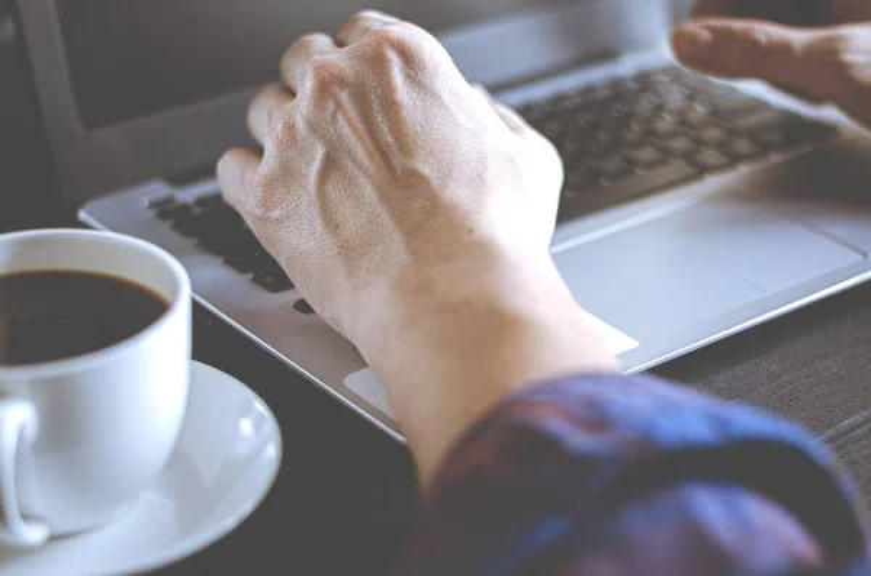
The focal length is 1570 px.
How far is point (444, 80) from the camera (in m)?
0.477
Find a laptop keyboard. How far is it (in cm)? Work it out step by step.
Location: (588, 142)
Endpoints: (176, 229), (826, 125)
Size in pixels = sqrt((826 - 176)^2 + (229 - 125)^2) = 658 px
Real size: about 24.0 cm
Distance = focal length * real size / size in pixels = 1570 * 24.0 / 658 = 57.3 cm
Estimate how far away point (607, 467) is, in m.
0.331
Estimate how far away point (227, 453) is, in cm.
41.4
